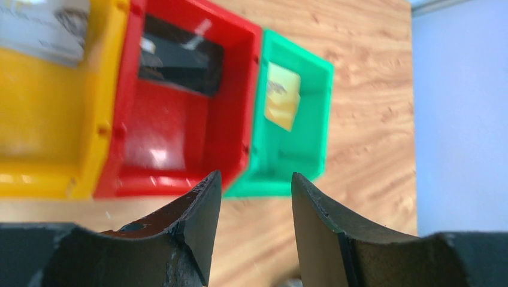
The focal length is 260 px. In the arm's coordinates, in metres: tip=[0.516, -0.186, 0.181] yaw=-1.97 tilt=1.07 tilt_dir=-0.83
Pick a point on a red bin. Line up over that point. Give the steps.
Red bin: at (182, 131)
Where the gripper would land: (164, 164)
Gap right in the image ~ 0.018 m
Gap up in the image ~ 0.036 m
Image right, in the arm's axes = (cos(yaw), sin(yaw)) = (cos(-1.97), sin(-1.97)) = (-0.389, -0.921)
Image up, in the arm's axes = (-sin(yaw), cos(yaw)) = (0.921, -0.389)
Move = gap right * image right + gap up * image up = 0.018 * (-0.389, -0.921) + 0.036 * (0.921, -0.389) = (0.026, -0.031) m
Target = tip + move = (0.516, -0.186) + (0.026, -0.031) = (0.542, -0.217) m
Length of the move = sqrt(0.026**2 + (-0.031)**2) = 0.040 m
Lined up to begin with (within 0.02 m)? 0.040 >= 0.02, so no
